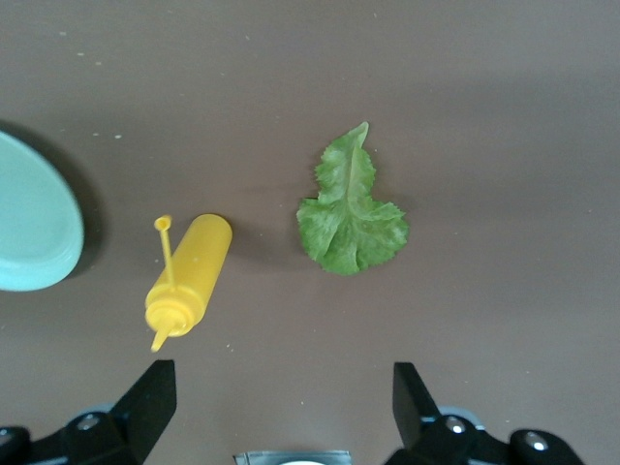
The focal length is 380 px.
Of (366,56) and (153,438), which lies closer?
(153,438)

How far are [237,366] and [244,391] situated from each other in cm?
5.3

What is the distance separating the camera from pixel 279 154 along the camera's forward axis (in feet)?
1.258

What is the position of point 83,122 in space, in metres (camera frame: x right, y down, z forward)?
(-0.228, -0.112, 0.371)

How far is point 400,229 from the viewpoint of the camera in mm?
412

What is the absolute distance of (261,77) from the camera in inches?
13.74

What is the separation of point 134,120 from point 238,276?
0.205 m

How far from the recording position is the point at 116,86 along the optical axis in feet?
1.162

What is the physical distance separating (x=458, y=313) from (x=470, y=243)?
4.03 inches

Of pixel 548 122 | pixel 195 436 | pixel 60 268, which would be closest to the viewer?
pixel 548 122

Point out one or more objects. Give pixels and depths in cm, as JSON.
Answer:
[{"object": "yellow squeeze bottle", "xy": [189, 281], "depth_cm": 31.1}, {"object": "mint-green plate", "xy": [34, 223], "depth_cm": 41.7}, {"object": "green lettuce leaf", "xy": [349, 216], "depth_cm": 40.2}]

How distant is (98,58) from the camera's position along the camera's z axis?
343mm

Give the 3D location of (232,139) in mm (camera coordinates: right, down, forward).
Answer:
(-81, -96, 377)

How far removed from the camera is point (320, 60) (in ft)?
1.119

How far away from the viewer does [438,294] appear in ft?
1.518

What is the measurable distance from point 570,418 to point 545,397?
6.9 centimetres

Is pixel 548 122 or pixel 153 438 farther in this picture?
pixel 548 122

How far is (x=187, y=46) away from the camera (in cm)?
33.7
